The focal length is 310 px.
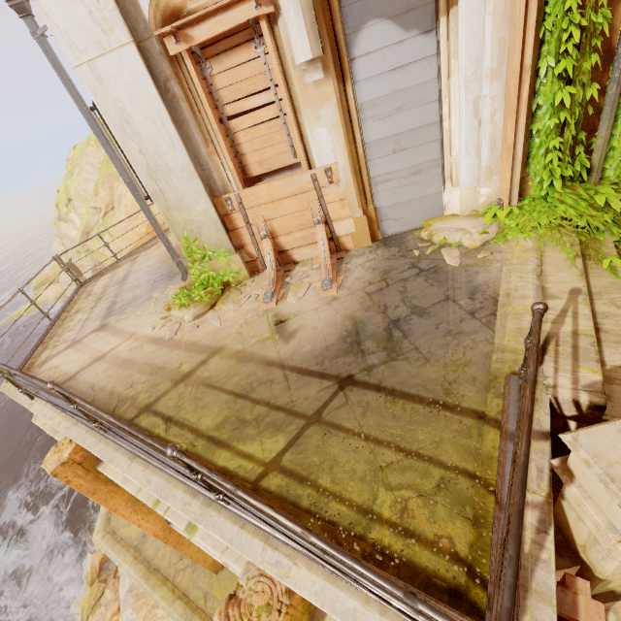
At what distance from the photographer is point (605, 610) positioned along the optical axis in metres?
2.82

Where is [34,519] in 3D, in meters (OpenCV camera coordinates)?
(-12.38, 9.38, 13.93)

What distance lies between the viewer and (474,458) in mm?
2543

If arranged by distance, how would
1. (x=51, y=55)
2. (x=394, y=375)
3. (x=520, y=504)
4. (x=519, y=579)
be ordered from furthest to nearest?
(x=51, y=55) > (x=394, y=375) > (x=519, y=579) > (x=520, y=504)

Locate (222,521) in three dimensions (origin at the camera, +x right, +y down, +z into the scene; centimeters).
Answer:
(-76, 183, 269)

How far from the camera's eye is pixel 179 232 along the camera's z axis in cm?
571

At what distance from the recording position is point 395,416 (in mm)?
3031

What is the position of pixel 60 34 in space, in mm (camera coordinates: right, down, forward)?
(-3282, -3626, 4078)

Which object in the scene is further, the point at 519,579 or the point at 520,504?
the point at 519,579

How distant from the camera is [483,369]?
10.4ft

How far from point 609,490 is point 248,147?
5.73 meters

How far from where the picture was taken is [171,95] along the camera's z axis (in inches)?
182

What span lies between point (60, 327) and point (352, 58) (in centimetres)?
798

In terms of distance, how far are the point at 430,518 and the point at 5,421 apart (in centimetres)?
2841

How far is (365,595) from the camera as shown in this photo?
80.6 inches

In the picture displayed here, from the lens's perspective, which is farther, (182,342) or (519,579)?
(182,342)

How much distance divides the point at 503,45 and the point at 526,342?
406 centimetres

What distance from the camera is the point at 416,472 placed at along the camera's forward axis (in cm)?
251

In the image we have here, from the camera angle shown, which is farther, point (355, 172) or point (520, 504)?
point (355, 172)

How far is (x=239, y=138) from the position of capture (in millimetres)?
5105

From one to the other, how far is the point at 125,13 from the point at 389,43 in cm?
354

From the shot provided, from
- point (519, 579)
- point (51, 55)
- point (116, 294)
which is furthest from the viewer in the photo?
point (116, 294)

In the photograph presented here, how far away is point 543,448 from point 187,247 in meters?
5.84
